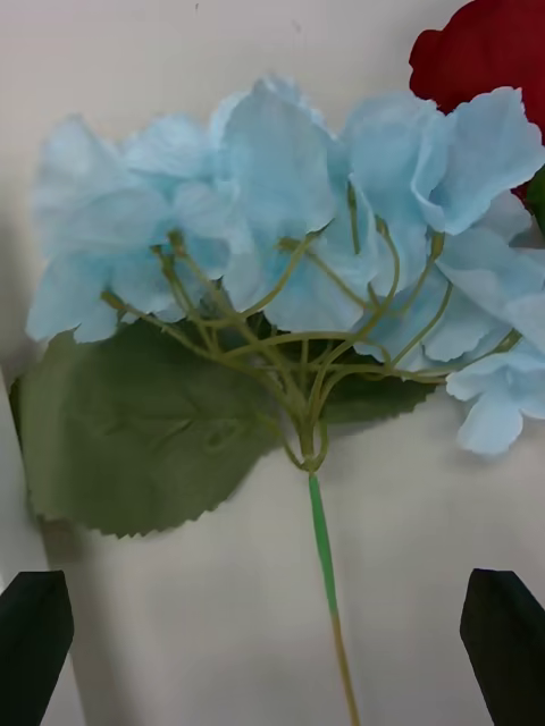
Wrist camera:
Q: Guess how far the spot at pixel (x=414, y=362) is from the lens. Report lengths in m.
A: Somewhere near 0.165 m.
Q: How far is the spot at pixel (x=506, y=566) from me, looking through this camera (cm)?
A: Roughly 17.8 cm from the viewpoint.
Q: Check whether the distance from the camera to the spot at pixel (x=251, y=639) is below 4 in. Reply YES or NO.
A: NO
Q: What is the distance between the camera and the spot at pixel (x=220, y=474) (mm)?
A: Its depth is about 176 mm.
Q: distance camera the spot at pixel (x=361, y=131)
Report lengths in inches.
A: Roughly 4.9 in from the viewpoint.
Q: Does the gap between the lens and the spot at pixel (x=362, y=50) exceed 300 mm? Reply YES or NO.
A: NO
